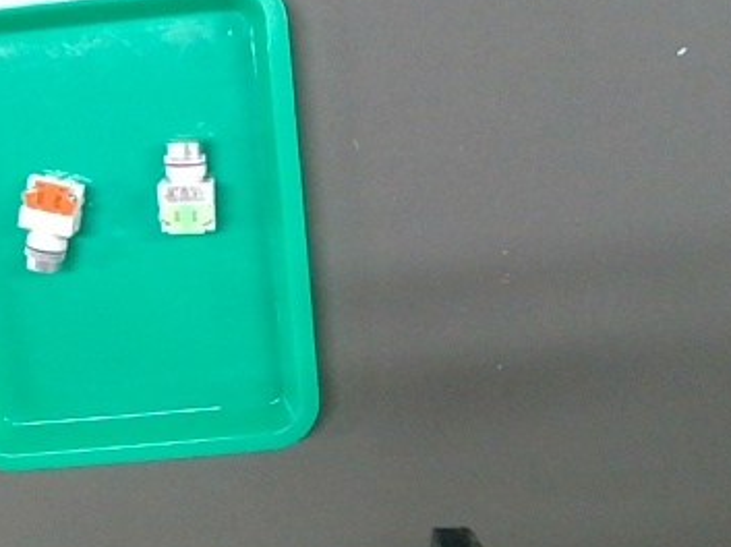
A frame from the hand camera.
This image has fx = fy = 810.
To push the orange-faced white switch closer to the green-faced white button at pixel (187, 189), which way in the camera image should the gripper shove it, right or left? Answer: Right
Which half of the picture would contain the green-faced white button at pixel (187, 189), right or left, after a flip that keeps the left and right edges where they are? Answer: Left
Which side should I shove the orange-faced white switch from, right or left, so it slides out of the frame across the more distant side edge? Answer: Left
